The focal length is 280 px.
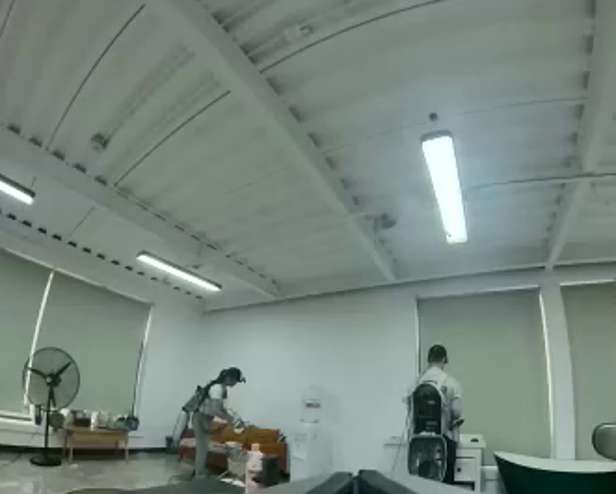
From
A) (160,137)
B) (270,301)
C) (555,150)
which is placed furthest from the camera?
(270,301)

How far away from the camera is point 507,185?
1739 mm

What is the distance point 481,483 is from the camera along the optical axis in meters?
1.566

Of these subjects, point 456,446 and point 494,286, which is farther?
point 494,286

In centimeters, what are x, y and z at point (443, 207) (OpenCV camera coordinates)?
(94.5, -31.4, 189.7)

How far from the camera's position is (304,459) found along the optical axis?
2576 mm

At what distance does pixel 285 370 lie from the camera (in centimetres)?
372.6

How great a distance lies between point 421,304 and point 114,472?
433.1 centimetres

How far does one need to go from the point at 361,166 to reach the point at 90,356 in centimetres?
432.7

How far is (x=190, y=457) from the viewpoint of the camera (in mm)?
3187

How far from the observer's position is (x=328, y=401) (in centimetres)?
316.7

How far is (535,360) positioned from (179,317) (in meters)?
5.425

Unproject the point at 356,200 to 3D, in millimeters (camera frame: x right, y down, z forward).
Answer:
(412, -413, 2481)

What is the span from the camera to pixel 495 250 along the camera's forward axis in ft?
9.081

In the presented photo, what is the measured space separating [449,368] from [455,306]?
764mm

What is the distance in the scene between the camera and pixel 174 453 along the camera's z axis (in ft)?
11.745

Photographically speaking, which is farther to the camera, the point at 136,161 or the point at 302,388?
the point at 302,388

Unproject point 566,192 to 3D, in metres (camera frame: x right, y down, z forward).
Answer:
(2.025, -0.581, 1.776)

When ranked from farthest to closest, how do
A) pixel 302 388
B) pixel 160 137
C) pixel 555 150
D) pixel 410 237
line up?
1. pixel 302 388
2. pixel 410 237
3. pixel 160 137
4. pixel 555 150

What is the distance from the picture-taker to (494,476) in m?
1.725

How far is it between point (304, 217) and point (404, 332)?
180.5 cm

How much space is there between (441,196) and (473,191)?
559mm

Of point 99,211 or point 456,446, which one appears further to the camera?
point 99,211
